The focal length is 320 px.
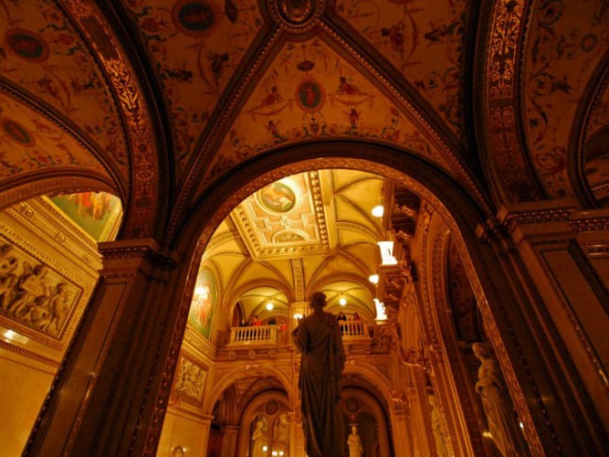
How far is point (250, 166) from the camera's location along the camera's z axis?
5.03 m

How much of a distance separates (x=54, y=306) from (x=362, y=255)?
9.02 m

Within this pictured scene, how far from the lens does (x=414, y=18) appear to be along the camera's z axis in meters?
3.83

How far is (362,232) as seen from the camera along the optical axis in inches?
410

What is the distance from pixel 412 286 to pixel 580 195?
11.8 feet

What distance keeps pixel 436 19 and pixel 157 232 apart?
4263mm

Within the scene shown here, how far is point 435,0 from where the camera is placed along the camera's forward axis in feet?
12.1

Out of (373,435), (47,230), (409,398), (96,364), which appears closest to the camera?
(96,364)

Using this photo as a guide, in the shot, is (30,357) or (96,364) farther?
(30,357)

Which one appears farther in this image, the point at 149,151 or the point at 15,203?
the point at 15,203

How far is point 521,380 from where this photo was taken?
2.73 metres

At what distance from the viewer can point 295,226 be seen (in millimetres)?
10427

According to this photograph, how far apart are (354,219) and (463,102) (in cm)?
625

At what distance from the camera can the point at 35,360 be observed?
19.5ft

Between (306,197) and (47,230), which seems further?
(306,197)

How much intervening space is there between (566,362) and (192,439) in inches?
398

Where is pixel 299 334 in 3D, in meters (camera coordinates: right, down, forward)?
(-0.06, 1.09, 3.33)

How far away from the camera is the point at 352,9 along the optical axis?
12.7 ft

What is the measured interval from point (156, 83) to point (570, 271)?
16.8 ft

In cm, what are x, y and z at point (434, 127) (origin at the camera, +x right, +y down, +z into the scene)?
(171, -133, 429)

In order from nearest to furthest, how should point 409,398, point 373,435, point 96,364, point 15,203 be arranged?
point 96,364
point 15,203
point 409,398
point 373,435

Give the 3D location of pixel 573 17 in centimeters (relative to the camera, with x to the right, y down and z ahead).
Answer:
(276, -216, 335)

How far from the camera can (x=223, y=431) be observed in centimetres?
1351
